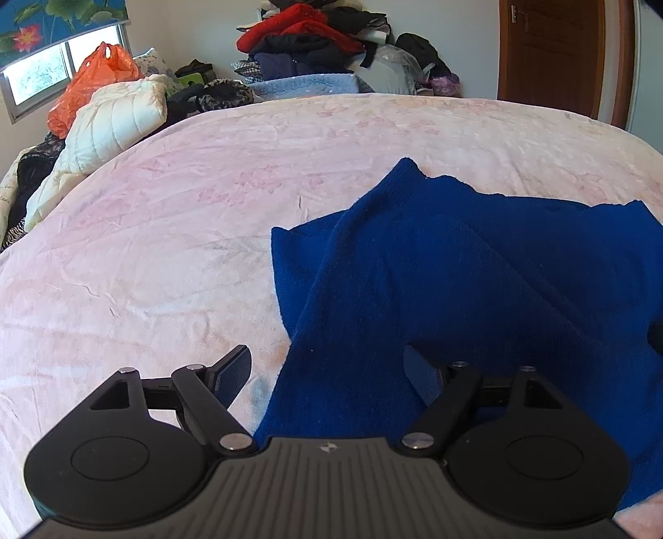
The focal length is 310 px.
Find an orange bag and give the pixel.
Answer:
(91, 78)

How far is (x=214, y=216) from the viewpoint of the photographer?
283 mm

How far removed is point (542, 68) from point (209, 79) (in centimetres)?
260.2

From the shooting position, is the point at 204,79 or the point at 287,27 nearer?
the point at 287,27

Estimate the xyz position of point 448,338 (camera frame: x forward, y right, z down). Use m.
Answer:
(0.150, 0.062, 0.032)

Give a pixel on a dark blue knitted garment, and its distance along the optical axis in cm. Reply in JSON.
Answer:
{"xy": [476, 265], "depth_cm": 17.5}

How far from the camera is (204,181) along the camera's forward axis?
34.4 cm

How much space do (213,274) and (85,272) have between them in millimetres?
167

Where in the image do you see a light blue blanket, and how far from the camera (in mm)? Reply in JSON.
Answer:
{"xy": [306, 84], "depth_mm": 774}

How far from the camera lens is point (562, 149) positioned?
34.0 cm

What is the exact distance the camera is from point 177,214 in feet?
0.977

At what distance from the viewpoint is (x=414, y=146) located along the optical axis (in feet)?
1.160

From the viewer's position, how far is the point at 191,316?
0.200m

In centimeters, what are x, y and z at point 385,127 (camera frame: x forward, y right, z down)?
(40.8, 8.2, -21.5)

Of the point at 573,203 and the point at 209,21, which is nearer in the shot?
the point at 573,203

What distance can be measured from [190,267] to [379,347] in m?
0.167

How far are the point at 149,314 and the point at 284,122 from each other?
0.395 m

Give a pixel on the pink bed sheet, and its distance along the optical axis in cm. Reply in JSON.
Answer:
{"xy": [165, 248], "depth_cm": 25.9}

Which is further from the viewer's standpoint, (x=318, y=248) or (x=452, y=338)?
(x=318, y=248)

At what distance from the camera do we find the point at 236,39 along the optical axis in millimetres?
1889

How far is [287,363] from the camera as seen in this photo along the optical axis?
14.8 cm
